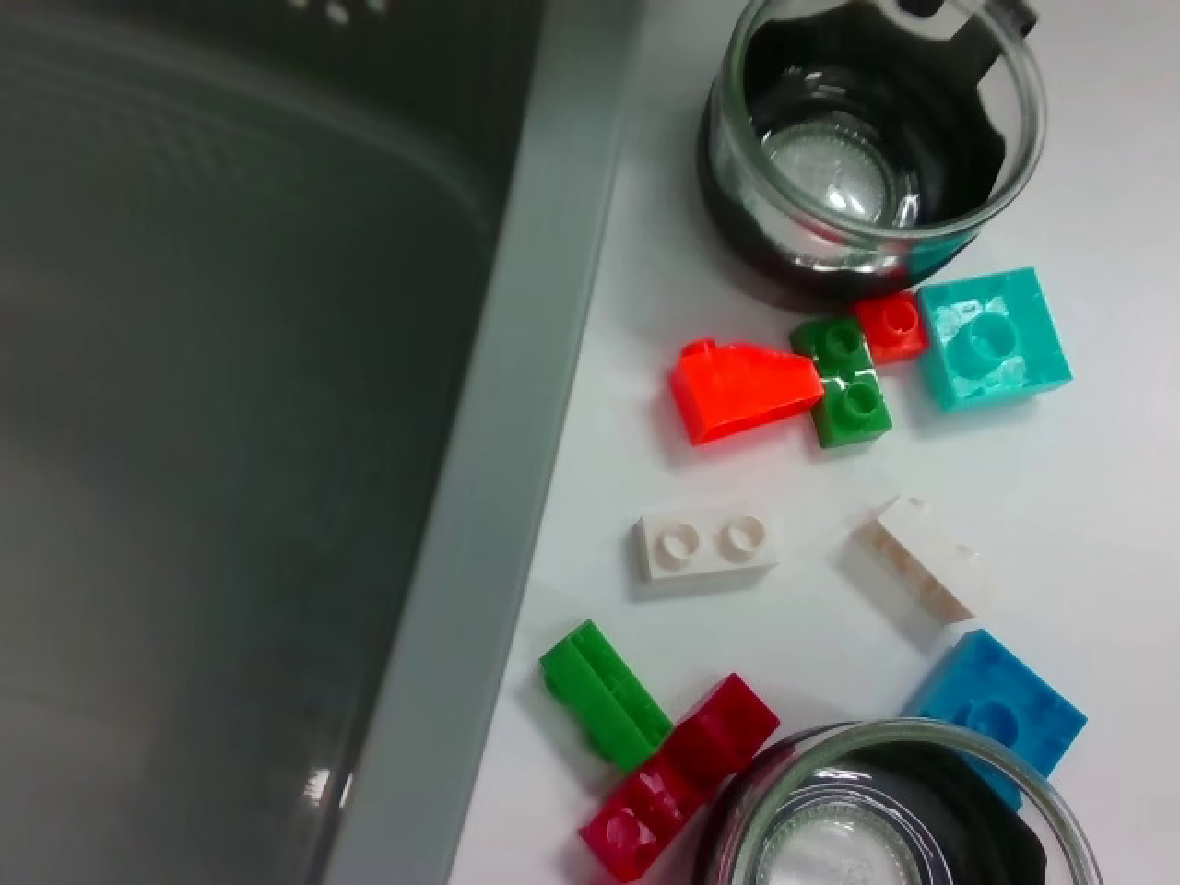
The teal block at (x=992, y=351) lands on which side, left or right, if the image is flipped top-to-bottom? right
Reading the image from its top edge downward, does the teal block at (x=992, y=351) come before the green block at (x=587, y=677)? yes
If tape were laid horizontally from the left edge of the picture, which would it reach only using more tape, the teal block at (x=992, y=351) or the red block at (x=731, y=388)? the teal block
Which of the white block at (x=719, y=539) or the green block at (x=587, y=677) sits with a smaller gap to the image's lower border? the green block
